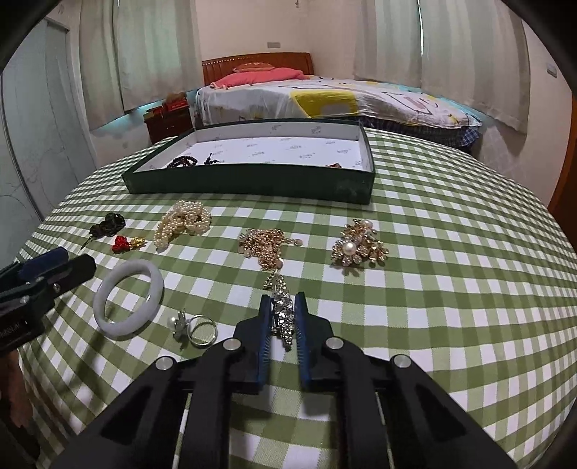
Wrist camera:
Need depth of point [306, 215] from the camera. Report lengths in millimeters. approx. 192 millimeters
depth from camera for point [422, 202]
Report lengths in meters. approx. 0.199 meters
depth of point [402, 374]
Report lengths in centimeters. approx. 5.4 centimeters
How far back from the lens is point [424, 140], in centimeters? approx. 43.5 centimeters
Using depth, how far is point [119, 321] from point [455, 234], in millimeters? approx. 294 millimeters
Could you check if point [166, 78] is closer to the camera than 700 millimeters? no
